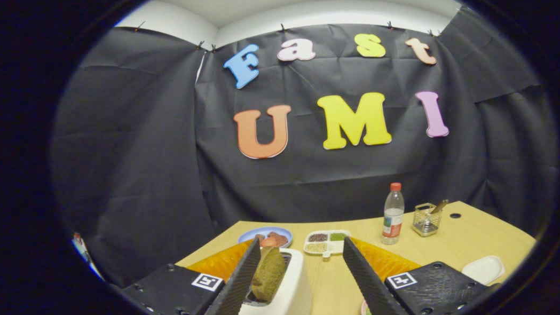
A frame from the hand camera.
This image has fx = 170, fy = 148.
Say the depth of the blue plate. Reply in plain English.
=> Looking through the camera, the blue plate is about 24.5in away.
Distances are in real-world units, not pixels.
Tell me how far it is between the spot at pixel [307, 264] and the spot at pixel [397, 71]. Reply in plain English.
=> Measured point to point, the spot at pixel [307, 264] and the spot at pixel [397, 71] are 45.4in apart.
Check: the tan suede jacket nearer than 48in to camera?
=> The camera can't see the tan suede jacket from here.
